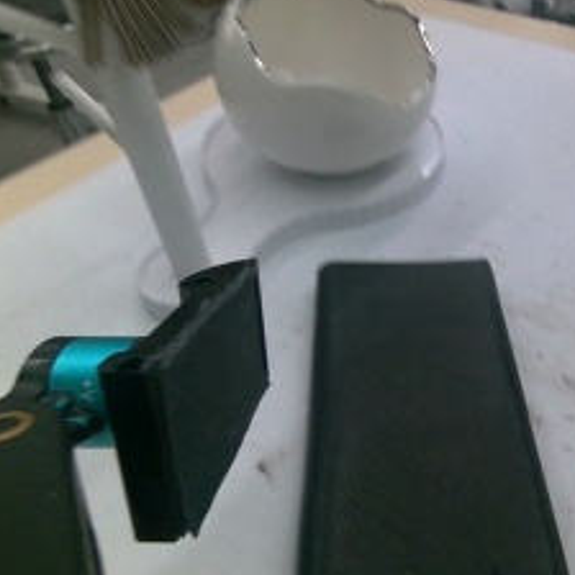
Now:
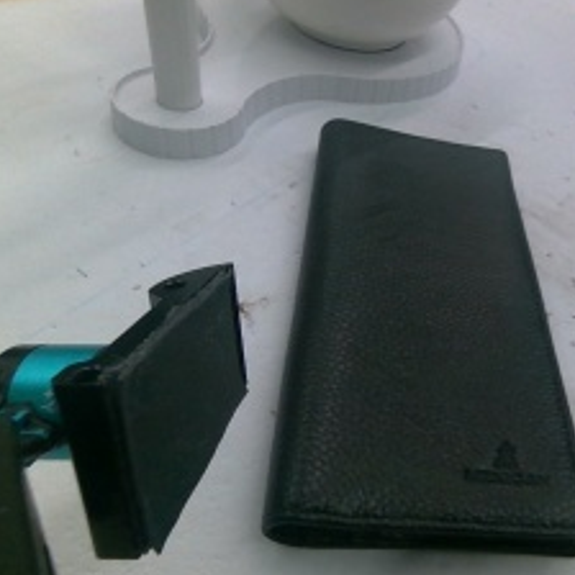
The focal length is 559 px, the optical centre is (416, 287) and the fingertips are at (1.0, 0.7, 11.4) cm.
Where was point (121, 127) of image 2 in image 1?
[150, 307]
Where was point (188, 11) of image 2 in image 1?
[178, 182]
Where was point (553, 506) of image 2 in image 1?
out of view
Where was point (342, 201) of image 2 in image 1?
[339, 346]
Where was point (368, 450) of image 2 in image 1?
out of view
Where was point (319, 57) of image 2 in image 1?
[309, 194]
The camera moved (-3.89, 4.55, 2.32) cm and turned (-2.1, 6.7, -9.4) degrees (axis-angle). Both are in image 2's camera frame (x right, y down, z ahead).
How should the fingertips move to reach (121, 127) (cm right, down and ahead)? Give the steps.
Match in image 1: (150, 307)
Lens distortion: small
With the camera's turn undone = (150, 307) rotated by (2.1, -6.7, 9.4) degrees = (67, 235)
Shift in y = 235 - 127 = 108 px
Pixels from centre = 235 - 287 = -52 px
Depth = (focal length * move down - pixels from centre * move ahead) / shift = (559 * 4.55 - (-52) * 2.32) / 108 = (2543.45 - (-120.64)) / 108 = 2664.09 / 108 = 24.7 cm
Right of the camera = (x - centre x) * depth / focal length = (121 - 416) * 24.7 / 559 = -13.0 cm
Down from the camera = (y - centre y) * depth / focal length = (127 - 287) * 24.7 / 559 = -7.1 cm
Offset = (right, down, depth) - fingertips = (-13.0, -7.1, 24.7) - (1.0, 0.7, 11.4) = (-14.0, -7.8, 13.3) cm
Between the fingers? no
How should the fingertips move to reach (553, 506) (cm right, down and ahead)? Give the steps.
Match in image 1: out of view, so can't triangulate
Estimated depth ≈ 16.0 cm
Right of the camera = (x - centre x) * depth / focal length = (553 - 416) * 16.0 / 559 = 3.9 cm
Down from the camera = (y - centre y) * depth / focal length = (506 - 287) * 16.0 / 559 = 6.3 cm
Offset = (right, down, depth) - fingertips = (3.9, 6.3, 16.0) - (1.0, 0.7, 11.4) = (2.9, 5.6, 4.6) cm
Between the fingers? no
